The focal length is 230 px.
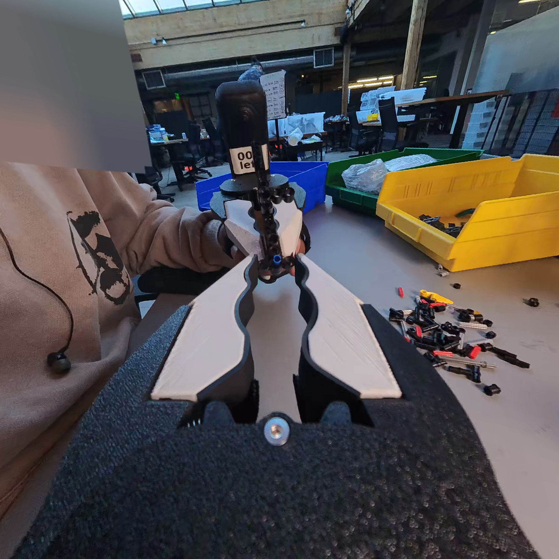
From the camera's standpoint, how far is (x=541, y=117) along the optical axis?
3.640 m

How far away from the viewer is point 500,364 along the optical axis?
0.682ft

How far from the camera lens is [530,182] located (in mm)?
443

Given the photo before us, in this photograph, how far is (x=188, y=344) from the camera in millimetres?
77

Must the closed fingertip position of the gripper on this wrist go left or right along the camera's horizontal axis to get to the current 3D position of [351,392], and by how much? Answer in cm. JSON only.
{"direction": "right", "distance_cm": 1.9}

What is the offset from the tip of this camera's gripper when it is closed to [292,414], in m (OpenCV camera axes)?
(0.010, 0.124, 0.038)

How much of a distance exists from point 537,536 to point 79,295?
37.0cm

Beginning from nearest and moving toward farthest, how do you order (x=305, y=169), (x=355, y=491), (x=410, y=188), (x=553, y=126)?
(x=355, y=491) < (x=410, y=188) < (x=305, y=169) < (x=553, y=126)

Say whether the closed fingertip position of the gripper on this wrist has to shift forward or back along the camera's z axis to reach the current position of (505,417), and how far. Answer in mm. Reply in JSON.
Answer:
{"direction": "forward", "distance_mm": 20}

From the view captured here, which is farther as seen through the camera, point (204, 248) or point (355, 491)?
point (204, 248)

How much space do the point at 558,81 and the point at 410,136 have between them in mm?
2376

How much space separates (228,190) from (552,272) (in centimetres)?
42.1

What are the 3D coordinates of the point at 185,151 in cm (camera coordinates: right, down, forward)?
(-178.0, -242.6, 444.7)

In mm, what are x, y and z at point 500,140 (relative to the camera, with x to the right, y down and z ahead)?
(4042, -2539, 4292)

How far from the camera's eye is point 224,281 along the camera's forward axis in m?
0.108

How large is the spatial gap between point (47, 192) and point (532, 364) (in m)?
0.474

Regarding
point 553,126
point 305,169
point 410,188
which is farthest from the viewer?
point 553,126

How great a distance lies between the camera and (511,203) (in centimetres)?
26.6

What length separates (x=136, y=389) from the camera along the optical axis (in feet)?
0.209

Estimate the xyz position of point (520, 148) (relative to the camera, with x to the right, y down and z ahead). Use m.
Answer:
(4.087, -2.228, 3.984)

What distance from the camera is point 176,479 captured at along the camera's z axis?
0.146 ft

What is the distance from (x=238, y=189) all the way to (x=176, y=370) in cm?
19.8

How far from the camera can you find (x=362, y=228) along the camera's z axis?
48.9 centimetres

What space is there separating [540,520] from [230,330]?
204mm

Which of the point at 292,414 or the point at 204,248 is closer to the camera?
the point at 292,414

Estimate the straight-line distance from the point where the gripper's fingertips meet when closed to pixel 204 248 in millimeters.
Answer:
214
